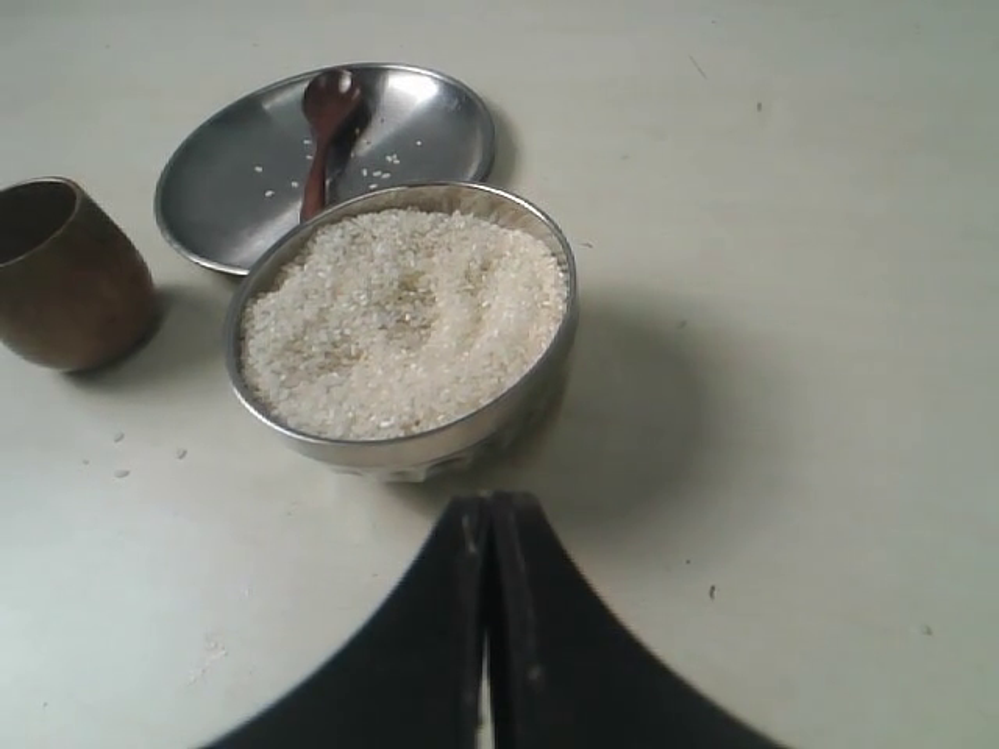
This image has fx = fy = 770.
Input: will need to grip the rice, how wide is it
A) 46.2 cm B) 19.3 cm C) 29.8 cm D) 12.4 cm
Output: D
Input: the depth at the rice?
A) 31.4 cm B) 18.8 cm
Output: A
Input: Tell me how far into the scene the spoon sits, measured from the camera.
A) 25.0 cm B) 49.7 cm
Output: B
